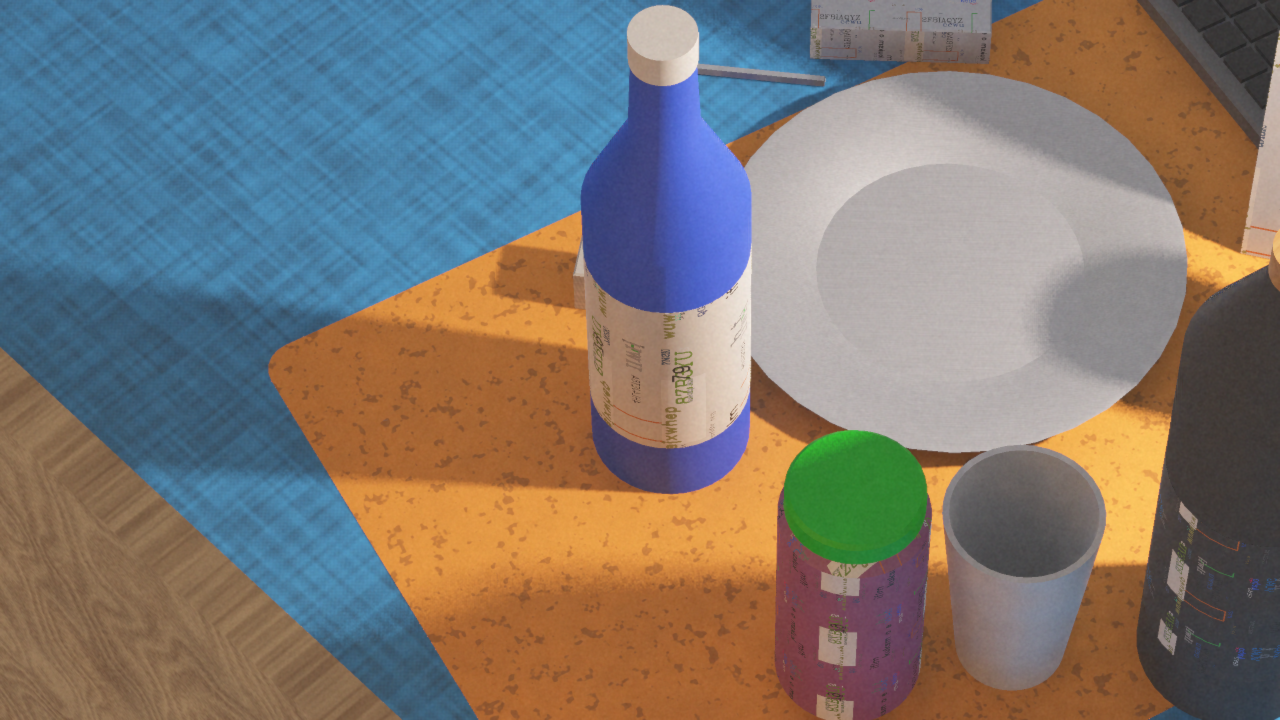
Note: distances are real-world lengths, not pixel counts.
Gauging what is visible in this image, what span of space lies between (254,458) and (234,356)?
61mm

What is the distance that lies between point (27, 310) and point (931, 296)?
17.51 inches

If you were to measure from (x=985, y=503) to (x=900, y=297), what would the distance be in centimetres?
18.7

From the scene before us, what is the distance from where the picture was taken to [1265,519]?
1722mm

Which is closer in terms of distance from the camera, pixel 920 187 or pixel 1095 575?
pixel 1095 575

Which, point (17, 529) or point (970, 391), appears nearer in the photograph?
point (17, 529)

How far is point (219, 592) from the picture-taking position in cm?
133.8

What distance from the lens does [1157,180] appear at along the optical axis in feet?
6.638

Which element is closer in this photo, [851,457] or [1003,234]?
[851,457]

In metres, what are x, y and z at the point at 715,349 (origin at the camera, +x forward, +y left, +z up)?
(1.855, -0.034, 0.005)

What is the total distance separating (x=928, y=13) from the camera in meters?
2.073

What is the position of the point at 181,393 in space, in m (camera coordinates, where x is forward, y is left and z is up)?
(1.982, 0.223, -0.016)

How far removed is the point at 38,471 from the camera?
1377mm

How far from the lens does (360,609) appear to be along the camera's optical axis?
6.270 feet

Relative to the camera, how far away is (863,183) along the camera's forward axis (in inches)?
80.33

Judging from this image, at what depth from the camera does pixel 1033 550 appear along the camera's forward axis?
1873 mm

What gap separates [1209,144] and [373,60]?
0.428 metres
